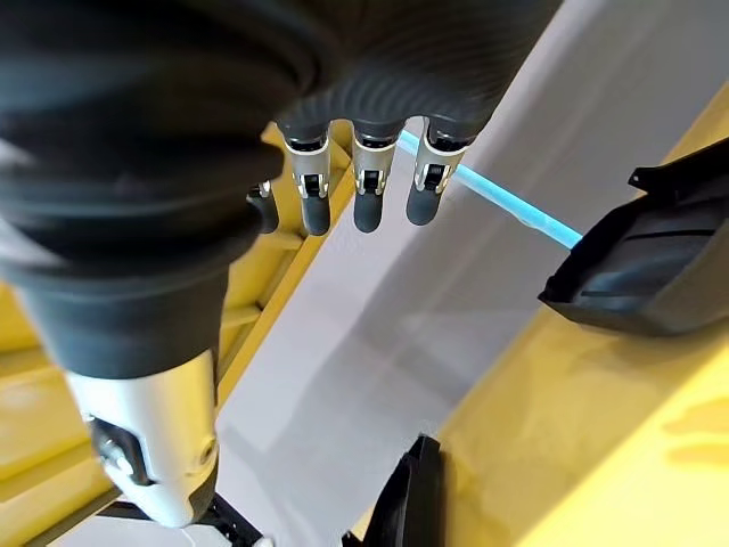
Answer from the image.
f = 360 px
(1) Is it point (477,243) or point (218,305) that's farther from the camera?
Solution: point (477,243)
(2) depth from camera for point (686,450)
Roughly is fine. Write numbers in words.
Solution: fourteen centimetres
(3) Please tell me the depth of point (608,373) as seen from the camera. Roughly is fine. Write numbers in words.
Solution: twenty-three centimetres
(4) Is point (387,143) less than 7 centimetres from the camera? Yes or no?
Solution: no
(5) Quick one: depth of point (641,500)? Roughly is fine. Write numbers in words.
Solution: fifteen centimetres
